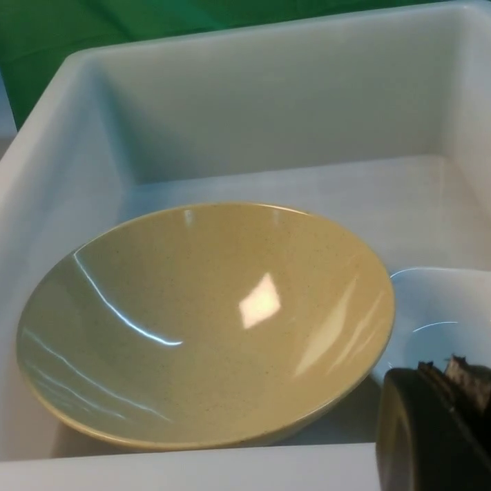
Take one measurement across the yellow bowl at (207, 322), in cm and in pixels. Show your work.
Physical size ≈ 21.1 cm
Opposite edges: (17, 339), (393, 312)
Apparent size = √((393 - 17)² + (339 - 312)²) = 377 px
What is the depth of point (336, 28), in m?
0.567
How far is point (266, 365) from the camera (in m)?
0.411
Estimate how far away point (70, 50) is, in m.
0.659
